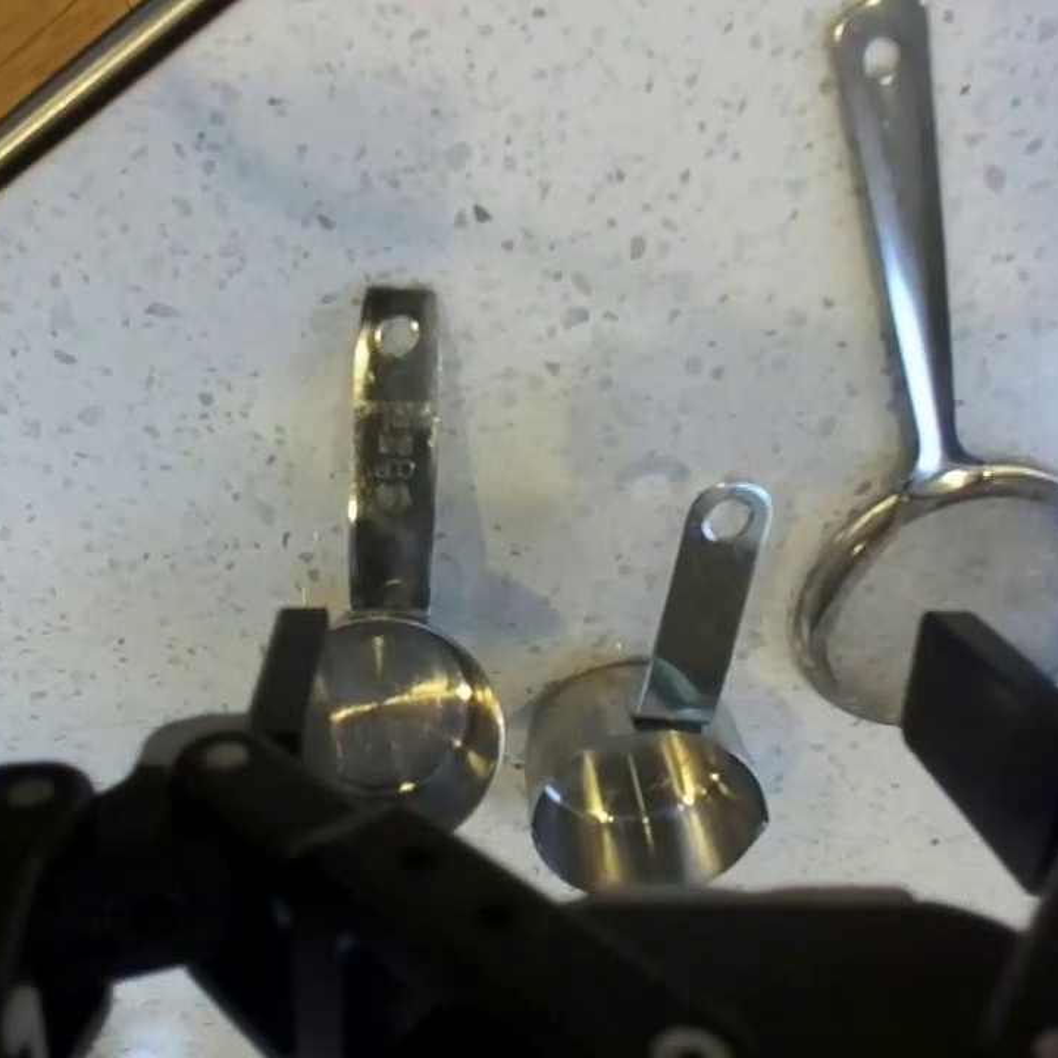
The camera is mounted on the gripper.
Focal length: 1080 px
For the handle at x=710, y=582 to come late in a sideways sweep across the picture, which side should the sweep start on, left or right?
left

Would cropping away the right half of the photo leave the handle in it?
no

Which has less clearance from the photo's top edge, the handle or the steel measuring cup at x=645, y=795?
the handle

